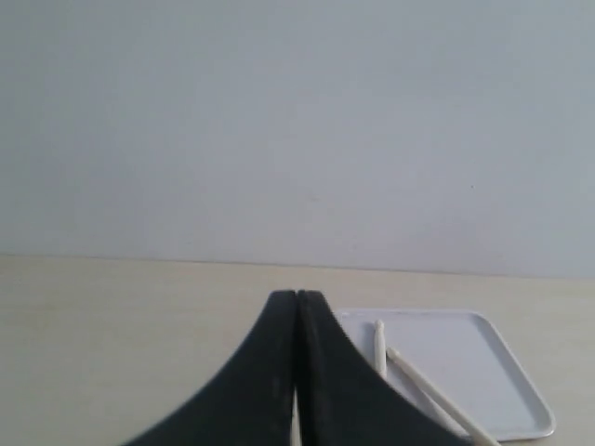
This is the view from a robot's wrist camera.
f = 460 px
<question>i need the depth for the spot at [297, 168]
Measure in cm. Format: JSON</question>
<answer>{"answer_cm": 63.8}</answer>
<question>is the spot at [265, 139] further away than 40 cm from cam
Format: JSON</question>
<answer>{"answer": true}</answer>
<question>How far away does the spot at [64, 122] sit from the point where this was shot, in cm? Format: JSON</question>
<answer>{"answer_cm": 57.2}</answer>
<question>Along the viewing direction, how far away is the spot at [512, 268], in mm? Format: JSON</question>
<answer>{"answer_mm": 782}</answer>
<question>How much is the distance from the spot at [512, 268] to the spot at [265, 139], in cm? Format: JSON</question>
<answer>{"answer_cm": 48.4}</answer>
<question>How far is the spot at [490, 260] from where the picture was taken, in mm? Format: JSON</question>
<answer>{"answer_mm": 768}</answer>
